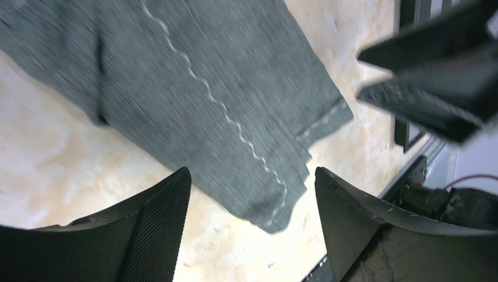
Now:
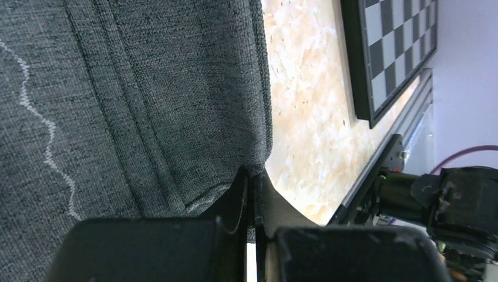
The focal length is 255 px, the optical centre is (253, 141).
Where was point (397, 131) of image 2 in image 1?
[423, 153]
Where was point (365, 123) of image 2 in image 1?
[400, 147]
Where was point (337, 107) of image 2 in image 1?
[383, 137]
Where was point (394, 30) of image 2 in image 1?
hidden
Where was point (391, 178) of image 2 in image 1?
[413, 188]
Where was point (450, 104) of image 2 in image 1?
hidden
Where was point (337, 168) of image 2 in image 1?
[376, 176]
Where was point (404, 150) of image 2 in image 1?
[427, 168]
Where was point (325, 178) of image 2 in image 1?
[368, 182]
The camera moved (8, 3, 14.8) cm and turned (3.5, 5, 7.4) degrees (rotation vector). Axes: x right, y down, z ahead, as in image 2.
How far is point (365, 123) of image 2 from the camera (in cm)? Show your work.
In image 1: (400, 147)
Lens distortion: small
Without the rotation = (400, 147) rotated by (-3.5, -5, -7.4) degrees = (372, 145)
Parallax in y = 145 - 123 = 22 px
Pixels from centre = 145 - 141 = 4 px
Depth = (focal length * move down - pixels from centre * move ahead) / parallax = (255 * 3 - 4 * 14.8) / 22 = (765 - 59.2) / 22 = 705.8 / 22 = 32.1 cm
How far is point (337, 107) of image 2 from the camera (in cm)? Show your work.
In image 1: (383, 137)
Lens distortion: small
Without the rotation = (383, 137) rotated by (-3.5, -5, -7.4) degrees = (356, 138)
Parallax in y = 138 - 107 = 31 px
Pixels from centre = 138 - 141 = -3 px
Depth = (focal length * move down - pixels from centre * move ahead) / parallax = (255 * 3 - (-3) * 14.8) / 31 = (765 - (-44.4)) / 31 = 809.4 / 31 = 26.1 cm
